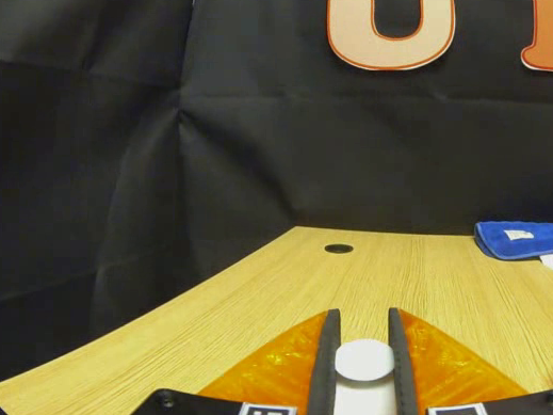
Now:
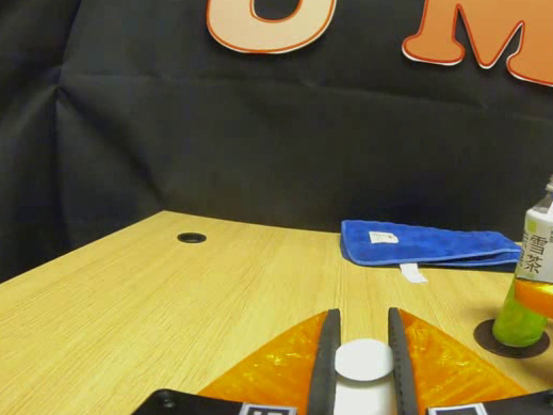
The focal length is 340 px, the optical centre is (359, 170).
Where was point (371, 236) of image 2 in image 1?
[507, 234]
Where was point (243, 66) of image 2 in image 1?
[371, 83]
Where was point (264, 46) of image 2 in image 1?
[393, 63]
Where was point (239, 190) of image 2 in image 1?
[378, 200]
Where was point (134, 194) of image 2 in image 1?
[266, 212]
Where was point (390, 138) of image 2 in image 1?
[519, 142]
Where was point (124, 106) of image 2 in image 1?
[252, 125]
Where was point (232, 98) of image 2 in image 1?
[367, 113]
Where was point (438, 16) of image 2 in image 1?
[547, 27]
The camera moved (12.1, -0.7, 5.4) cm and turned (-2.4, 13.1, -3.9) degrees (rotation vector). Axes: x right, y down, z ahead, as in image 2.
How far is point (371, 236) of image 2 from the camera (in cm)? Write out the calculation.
In image 1: (507, 234)
Lens distortion: too large to triangulate
Depth ≈ 65.9 cm
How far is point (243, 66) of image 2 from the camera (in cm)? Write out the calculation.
In image 1: (371, 83)
Lens distortion: too large to triangulate
Depth ≈ 62.4 cm
